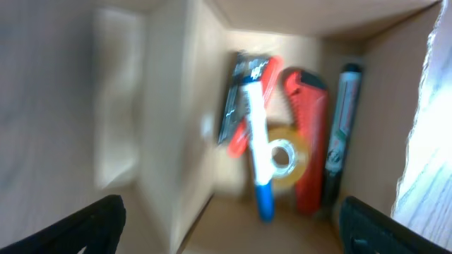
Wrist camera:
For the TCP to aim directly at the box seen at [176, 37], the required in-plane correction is 3.6 cm to the left and 5.8 cm up.
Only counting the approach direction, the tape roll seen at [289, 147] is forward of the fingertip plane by 12.4 cm.
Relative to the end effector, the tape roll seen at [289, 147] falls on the right.
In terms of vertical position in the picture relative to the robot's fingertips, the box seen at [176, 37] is further up.
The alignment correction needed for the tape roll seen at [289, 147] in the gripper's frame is 6.2 cm to the right and 4.5 cm down.
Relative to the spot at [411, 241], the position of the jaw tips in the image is higher.
